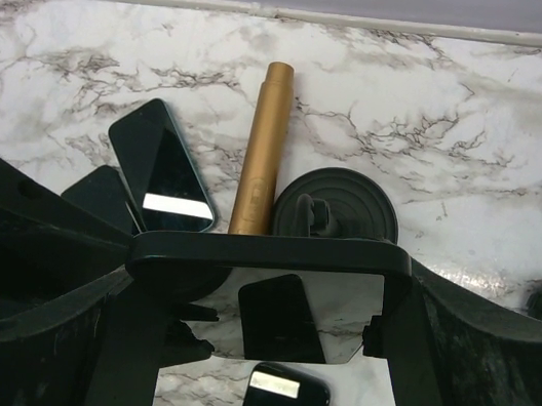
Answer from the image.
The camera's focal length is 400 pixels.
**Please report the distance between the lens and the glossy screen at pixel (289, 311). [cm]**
~12.1 cm

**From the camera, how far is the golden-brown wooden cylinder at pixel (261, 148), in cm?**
~35.6 cm

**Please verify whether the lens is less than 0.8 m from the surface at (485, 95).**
yes

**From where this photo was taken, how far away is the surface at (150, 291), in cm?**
~11.8 cm

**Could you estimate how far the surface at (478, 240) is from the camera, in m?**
~0.328 m

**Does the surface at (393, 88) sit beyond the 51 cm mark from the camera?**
no

